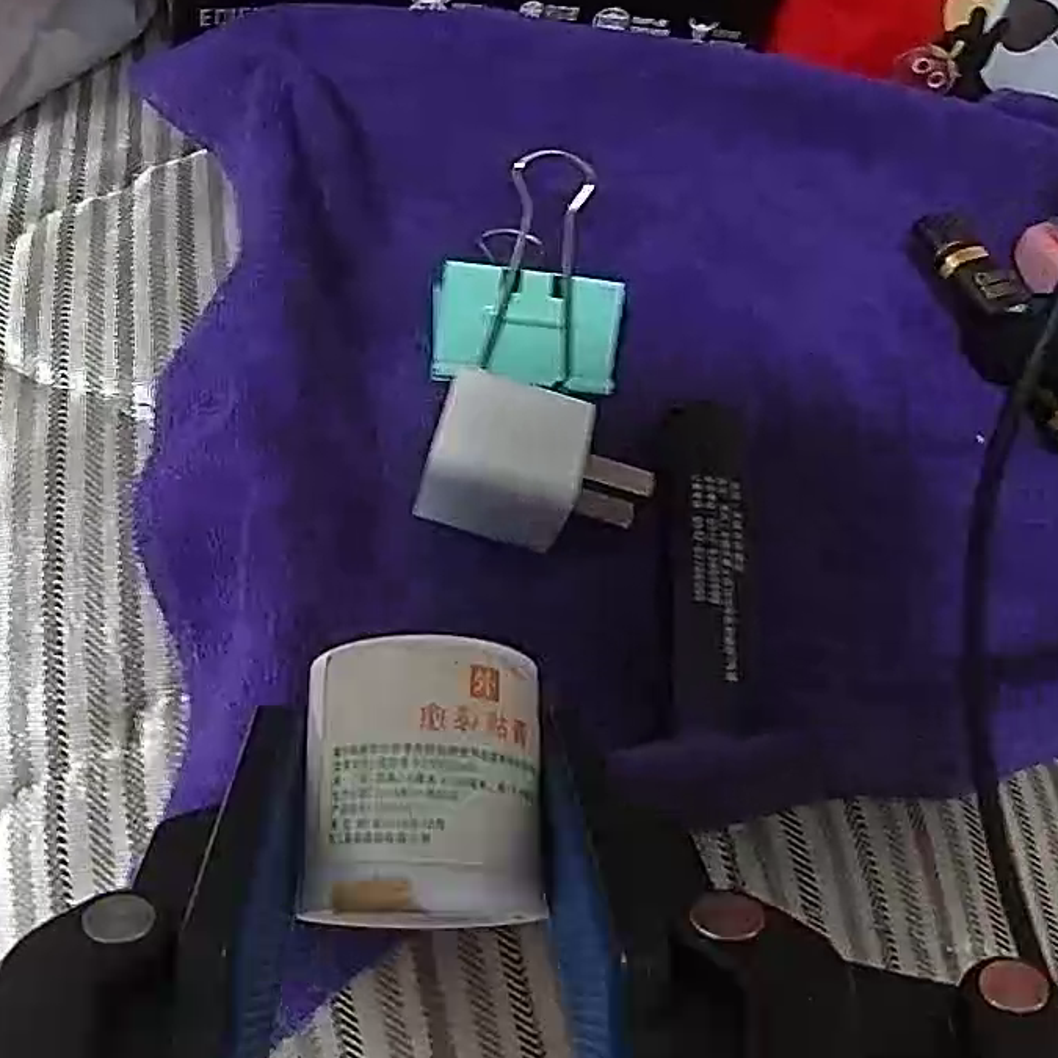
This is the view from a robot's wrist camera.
If sunlight bounced off a mirror at the white plug adapter and landed on the flat black bar, which way in the frame would the reflected light travel, right or left? Right.
If a box is put right beside the flat black bar on its left-hand side in the picture, is it horizontally closer to the white plug adapter than the flat black bar is? Yes.
